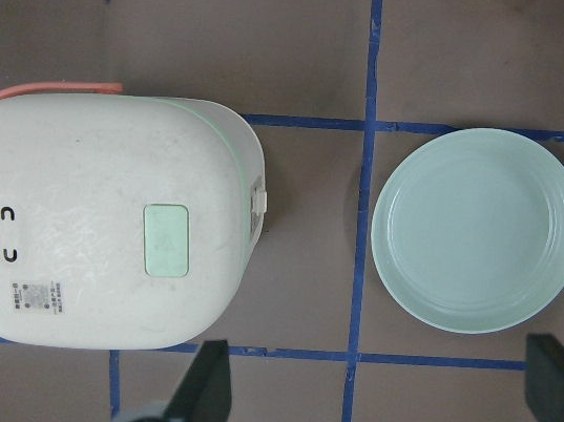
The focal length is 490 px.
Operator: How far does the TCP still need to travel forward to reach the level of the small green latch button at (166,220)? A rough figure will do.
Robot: I'd say 13 centimetres.
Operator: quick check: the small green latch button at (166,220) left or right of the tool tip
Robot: Pretty sure it's left.
